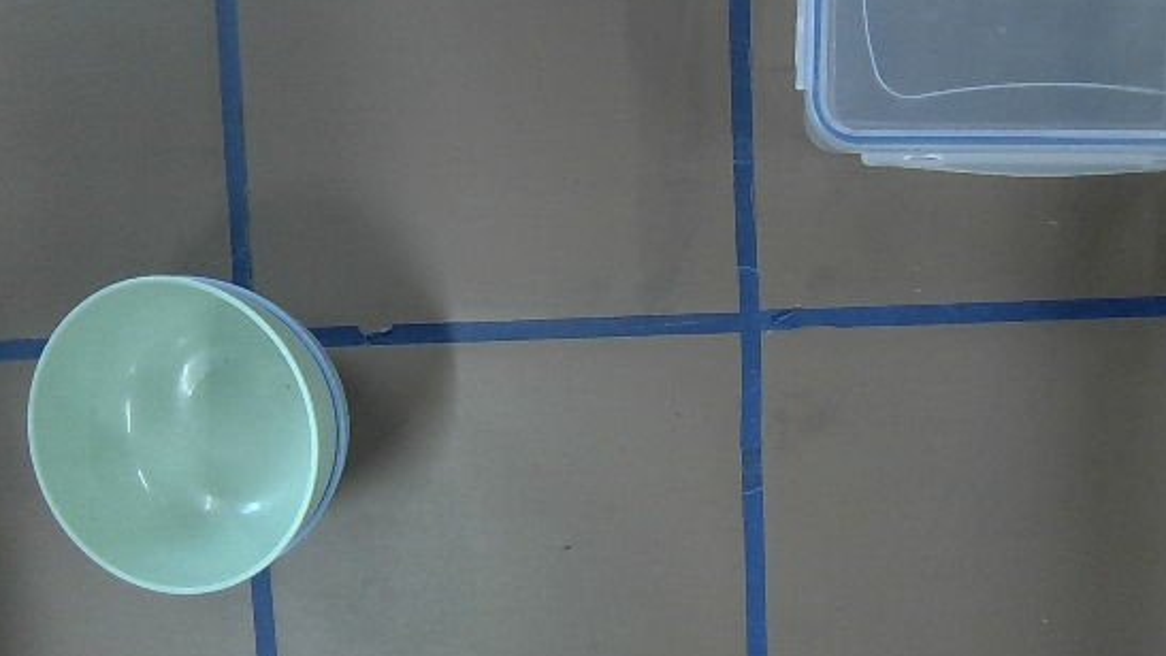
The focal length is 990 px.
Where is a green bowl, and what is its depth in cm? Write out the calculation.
Location: (184, 416)
Edges: (41, 358), (317, 514)
Size in pixels = √((317 - 41)² + (514 - 358)²) = 317 px
Real size ≈ 13.7 cm
Distance = focal length × real size / size in pixels = 990 × 13.7 / 317 = 42.8 cm
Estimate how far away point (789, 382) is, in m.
0.487
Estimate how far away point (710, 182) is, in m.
0.478
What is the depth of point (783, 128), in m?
0.476
